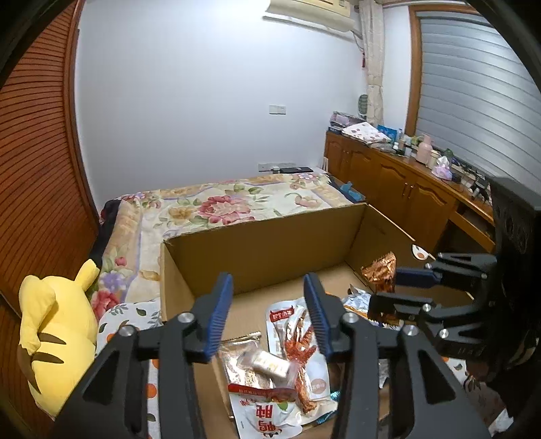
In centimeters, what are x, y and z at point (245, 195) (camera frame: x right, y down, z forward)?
(-13.0, -16.7, 117.3)

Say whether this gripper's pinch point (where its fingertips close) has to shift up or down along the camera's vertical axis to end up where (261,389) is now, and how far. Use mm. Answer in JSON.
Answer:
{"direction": "down", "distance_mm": 118}

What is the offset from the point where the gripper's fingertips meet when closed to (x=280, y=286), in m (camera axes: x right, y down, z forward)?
(0.019, 0.064, 0.191)

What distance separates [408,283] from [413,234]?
1469 millimetres

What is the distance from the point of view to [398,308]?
12.3cm

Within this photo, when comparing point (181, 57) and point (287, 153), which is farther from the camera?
point (287, 153)

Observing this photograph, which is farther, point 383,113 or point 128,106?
point 383,113

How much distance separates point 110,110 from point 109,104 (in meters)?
0.056

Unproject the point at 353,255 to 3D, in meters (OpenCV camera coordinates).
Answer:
(0.152, 0.055, 0.351)

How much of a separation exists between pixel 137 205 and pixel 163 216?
0.163m

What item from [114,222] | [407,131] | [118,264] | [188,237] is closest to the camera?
[188,237]

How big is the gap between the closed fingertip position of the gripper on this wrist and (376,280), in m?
0.094

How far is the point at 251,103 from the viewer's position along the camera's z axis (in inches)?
65.72

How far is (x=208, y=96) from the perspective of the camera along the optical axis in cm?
150.3

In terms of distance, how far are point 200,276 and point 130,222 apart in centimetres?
71.3

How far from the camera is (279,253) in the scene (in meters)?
0.291

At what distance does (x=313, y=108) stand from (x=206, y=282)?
2119mm

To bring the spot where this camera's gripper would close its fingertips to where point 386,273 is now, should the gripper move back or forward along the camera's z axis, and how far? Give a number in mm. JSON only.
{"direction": "forward", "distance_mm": 22}

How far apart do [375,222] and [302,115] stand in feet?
6.378

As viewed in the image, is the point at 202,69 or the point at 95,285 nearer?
the point at 95,285

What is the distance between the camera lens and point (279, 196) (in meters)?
1.197

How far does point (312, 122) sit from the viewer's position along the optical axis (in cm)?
195.8

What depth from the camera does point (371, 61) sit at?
4.517ft

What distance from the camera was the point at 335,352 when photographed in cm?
6.4

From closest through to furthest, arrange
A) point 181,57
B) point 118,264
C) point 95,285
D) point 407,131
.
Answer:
point 95,285, point 118,264, point 181,57, point 407,131

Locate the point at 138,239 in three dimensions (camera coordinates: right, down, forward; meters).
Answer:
(-0.536, 0.062, 0.734)

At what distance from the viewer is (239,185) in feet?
4.125
